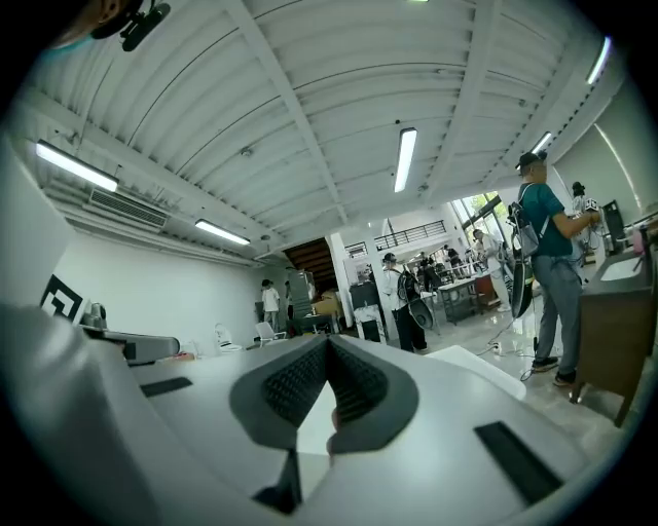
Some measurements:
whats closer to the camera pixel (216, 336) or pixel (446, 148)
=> Pixel (446, 148).
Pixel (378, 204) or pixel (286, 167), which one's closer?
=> Pixel (286, 167).
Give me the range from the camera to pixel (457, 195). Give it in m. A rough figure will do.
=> 3.0 meters.
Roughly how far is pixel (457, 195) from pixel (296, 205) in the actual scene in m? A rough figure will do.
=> 3.8 meters.
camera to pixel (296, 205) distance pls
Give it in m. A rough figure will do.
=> 2.7 meters.
